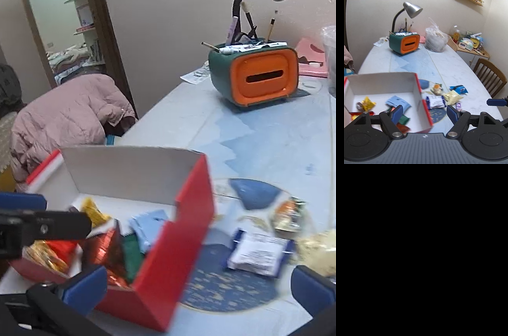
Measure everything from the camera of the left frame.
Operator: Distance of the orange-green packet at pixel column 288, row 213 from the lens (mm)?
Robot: I'd say 353mm.
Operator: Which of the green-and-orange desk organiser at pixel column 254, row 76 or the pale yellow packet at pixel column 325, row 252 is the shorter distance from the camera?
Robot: I'd say the pale yellow packet.
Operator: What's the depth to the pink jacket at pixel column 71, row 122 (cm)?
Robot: Estimated at 105.1cm.
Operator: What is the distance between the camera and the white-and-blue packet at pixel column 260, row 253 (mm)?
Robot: Close to 332mm.
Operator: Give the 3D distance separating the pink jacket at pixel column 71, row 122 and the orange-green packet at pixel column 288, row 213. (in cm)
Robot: 90.7cm or so.
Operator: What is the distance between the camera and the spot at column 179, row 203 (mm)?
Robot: That's 312mm.
